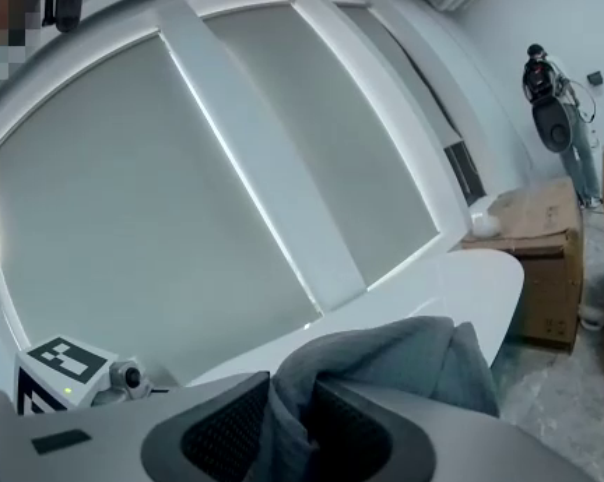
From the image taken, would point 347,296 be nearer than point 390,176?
Yes

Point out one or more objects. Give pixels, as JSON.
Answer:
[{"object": "cloth", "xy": [280, 460]}]

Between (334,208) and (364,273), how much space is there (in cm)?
37.0

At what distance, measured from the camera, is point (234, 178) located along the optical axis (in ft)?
3.262

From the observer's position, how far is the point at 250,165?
862mm

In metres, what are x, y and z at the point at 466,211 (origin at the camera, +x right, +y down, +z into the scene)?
(0.987, -0.204, 1.110)

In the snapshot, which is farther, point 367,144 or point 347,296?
point 367,144

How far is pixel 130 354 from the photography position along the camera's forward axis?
764mm

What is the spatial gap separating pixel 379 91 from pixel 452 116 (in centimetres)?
85.1

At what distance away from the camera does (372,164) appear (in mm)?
1188

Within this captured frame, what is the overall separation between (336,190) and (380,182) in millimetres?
301

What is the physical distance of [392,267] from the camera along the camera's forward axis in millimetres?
1145

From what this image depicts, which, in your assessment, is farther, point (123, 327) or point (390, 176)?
point (390, 176)

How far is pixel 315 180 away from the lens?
1077 mm

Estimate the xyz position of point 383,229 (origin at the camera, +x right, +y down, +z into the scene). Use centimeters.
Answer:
(45.8, -6.9, 115.7)

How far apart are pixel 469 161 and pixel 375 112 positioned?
99.2cm

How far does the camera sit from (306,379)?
0.090m

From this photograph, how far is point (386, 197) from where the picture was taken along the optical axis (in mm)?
1188
